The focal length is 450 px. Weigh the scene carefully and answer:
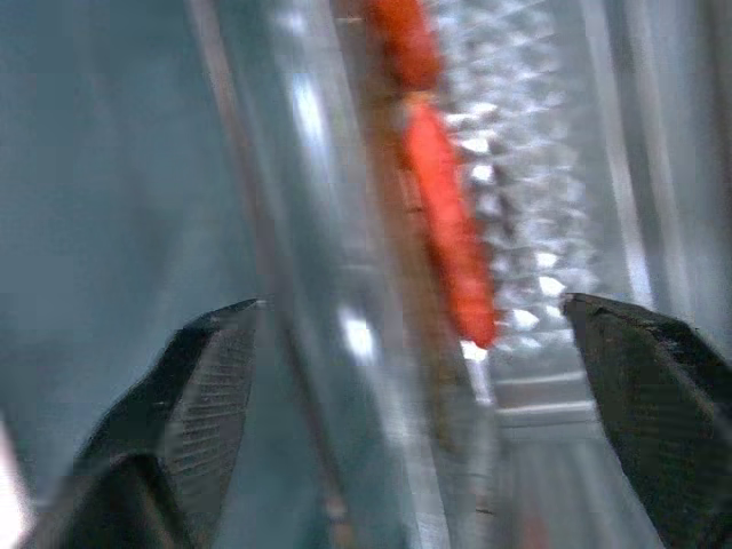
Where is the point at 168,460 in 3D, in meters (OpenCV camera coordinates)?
(-0.026, 0.025, 0.060)

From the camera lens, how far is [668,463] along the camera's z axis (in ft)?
0.220

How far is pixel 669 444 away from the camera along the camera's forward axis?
6.7 centimetres

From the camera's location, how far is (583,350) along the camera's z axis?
9.6cm

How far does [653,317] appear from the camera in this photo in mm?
81

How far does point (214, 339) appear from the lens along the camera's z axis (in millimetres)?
75

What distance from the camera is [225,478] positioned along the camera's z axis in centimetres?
7.6

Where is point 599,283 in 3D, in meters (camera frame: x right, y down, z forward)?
(0.161, 0.006, 0.301)

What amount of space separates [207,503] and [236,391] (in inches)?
0.75

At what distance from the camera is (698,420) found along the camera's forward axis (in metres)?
0.061

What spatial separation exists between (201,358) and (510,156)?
0.279 metres

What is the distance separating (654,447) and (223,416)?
0.070m

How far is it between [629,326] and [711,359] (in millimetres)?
12

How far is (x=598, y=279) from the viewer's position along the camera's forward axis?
11.85 inches

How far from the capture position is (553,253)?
1.011 feet

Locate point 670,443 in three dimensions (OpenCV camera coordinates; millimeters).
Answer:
(46, 25, 67)

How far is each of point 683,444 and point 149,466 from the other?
0.074m
